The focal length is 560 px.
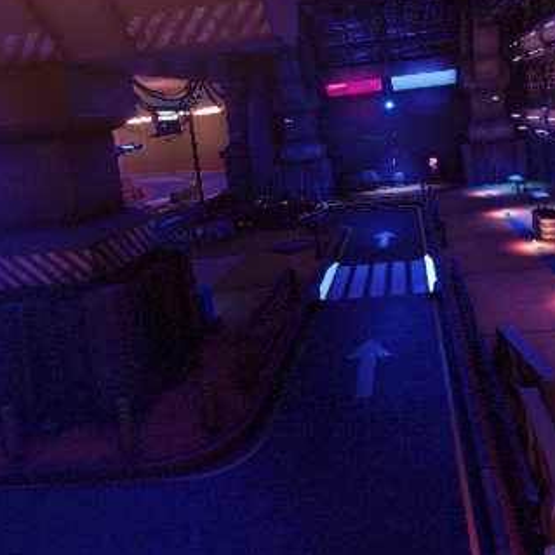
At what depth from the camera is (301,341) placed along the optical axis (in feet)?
51.2

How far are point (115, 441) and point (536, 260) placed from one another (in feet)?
45.7

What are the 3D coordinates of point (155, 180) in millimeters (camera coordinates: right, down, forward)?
(-15214, -13033, 73265)

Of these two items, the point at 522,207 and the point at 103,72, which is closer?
the point at 103,72

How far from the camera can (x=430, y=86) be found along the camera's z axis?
121ft

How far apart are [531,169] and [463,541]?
3420 centimetres

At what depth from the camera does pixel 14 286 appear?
1307cm

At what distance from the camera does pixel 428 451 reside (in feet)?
33.2

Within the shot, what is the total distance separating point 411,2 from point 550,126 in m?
10.7

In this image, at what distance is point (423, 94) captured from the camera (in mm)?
37110

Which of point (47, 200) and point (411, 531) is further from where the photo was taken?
point (47, 200)

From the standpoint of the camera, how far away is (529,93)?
34.8 m

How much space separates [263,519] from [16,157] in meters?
8.87

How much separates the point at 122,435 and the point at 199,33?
24.9 feet

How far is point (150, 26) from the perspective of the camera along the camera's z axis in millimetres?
10383

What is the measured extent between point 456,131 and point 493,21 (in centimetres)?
902

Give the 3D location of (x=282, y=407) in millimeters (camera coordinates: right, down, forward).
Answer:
(215, 2590, 12467)

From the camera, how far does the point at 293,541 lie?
29.0 feet

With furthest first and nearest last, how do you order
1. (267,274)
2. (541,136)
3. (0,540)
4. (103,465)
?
(541,136), (267,274), (103,465), (0,540)

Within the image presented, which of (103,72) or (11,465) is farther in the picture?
(103,72)

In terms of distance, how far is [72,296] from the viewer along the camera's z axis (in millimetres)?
12732

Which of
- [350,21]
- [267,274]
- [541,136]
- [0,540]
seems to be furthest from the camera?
[350,21]

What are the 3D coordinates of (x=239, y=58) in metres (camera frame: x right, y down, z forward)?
(-2.53, -14.78, 35.99)
